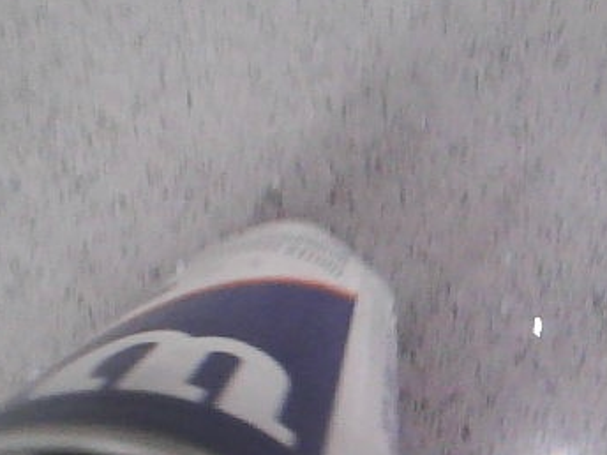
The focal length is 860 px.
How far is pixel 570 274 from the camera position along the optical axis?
307 mm

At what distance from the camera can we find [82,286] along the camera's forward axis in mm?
323

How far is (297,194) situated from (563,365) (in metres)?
0.115

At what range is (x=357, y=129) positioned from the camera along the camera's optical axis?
329 mm

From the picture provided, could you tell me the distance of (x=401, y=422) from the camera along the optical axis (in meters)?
0.298

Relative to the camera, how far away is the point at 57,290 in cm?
32.4

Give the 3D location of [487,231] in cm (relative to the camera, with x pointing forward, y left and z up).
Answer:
(31.4, -6.8, -0.2)

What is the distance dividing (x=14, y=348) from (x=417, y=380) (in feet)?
0.465

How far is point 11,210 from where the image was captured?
1.093 feet

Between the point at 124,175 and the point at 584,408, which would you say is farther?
the point at 124,175

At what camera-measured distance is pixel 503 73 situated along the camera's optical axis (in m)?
0.330

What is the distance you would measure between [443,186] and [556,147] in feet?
0.151

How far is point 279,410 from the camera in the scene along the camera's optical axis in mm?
130

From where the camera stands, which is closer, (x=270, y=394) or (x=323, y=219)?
(x=270, y=394)

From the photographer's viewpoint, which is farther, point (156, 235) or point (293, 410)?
point (156, 235)

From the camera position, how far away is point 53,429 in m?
0.103

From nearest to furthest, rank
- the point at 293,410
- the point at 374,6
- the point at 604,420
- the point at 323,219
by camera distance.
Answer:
the point at 293,410
the point at 604,420
the point at 323,219
the point at 374,6

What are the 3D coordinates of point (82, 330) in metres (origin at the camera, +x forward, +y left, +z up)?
(0.319, 0.078, -0.037)

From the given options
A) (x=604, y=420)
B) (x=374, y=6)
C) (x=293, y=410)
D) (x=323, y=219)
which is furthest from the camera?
(x=374, y=6)

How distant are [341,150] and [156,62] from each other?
80 mm

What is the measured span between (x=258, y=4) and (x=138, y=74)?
0.178 ft

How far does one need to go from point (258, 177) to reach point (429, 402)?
104 mm

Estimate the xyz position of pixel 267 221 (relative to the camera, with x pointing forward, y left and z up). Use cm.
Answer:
(32.2, 1.3, 0.2)
